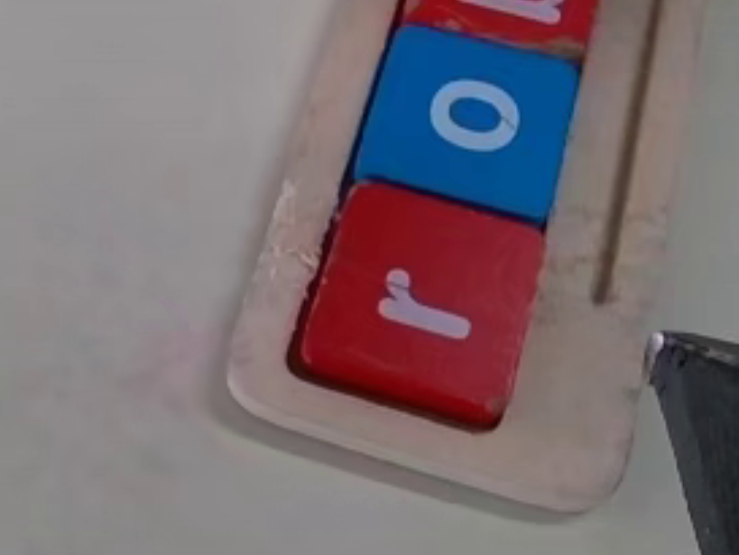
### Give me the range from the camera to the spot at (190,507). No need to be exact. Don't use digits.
Fifteen centimetres

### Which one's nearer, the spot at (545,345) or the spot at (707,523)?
The spot at (707,523)

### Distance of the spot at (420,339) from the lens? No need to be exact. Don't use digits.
Sixteen centimetres

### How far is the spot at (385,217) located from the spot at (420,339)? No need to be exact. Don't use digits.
Two centimetres

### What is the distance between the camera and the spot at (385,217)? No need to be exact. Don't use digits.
Seventeen centimetres

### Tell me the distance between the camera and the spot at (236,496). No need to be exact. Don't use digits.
Sixteen centimetres

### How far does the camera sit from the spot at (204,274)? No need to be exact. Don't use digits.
Seventeen centimetres

